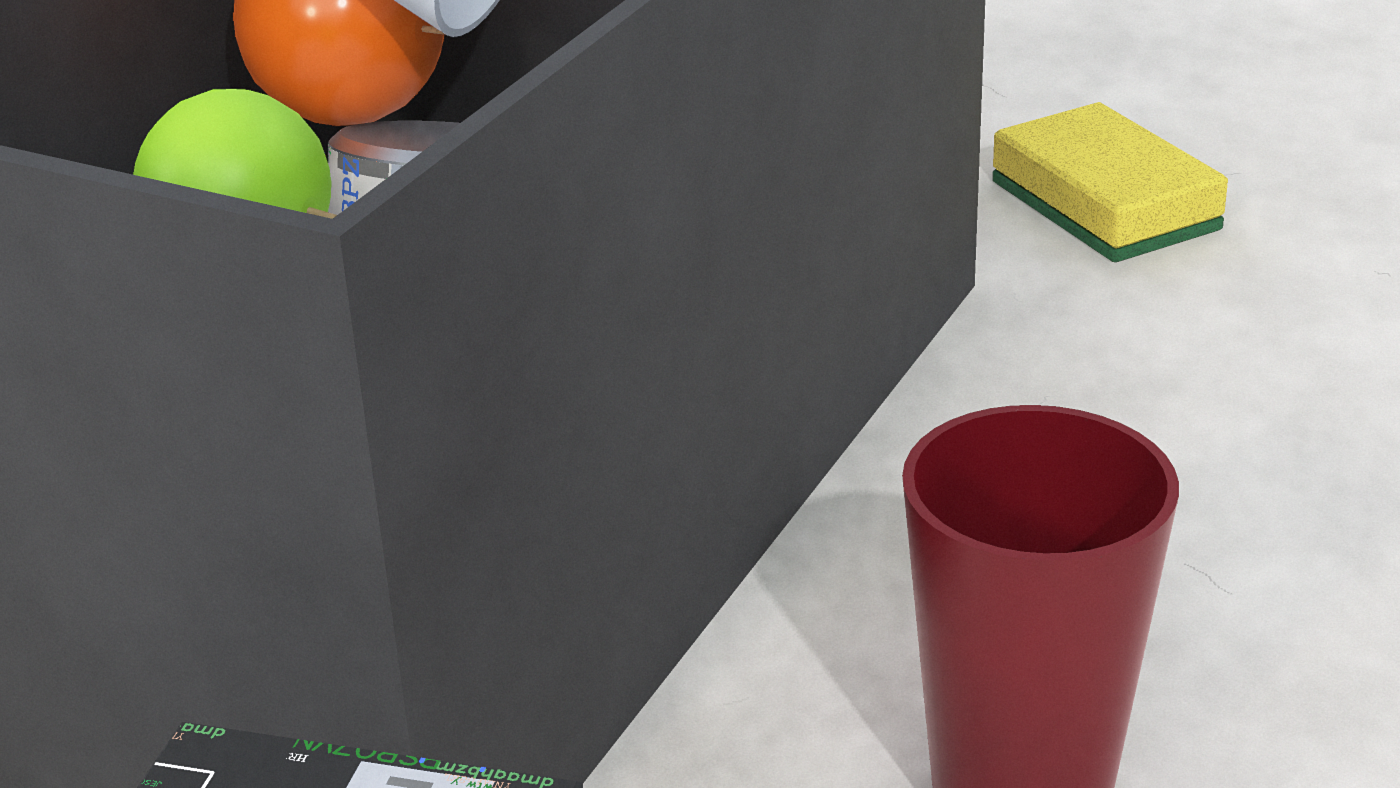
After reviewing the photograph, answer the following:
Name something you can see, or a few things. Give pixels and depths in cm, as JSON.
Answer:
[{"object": "cup", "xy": [1030, 618], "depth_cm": 55.2}]

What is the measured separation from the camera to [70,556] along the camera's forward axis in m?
0.569

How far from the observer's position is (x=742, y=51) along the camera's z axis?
63.2 cm

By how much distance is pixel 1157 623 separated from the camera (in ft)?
2.284

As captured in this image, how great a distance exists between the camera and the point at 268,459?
514 mm

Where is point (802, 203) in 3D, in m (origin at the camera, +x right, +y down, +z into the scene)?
(0.033, -0.061, 0.698)

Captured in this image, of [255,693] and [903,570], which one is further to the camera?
[903,570]

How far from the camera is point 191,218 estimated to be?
0.485m

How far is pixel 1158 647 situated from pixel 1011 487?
0.111 m

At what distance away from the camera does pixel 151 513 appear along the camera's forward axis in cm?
54.4

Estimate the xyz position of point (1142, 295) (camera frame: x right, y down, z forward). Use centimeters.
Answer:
(17.6, -3.9, 87.2)

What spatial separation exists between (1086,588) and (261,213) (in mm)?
222

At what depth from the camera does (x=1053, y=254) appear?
2.962ft

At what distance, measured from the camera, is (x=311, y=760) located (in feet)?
1.185

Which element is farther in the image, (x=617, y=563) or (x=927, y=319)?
(x=927, y=319)

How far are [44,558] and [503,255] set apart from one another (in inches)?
5.99

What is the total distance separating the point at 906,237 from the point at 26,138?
0.322 meters

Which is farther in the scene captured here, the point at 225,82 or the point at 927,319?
the point at 225,82
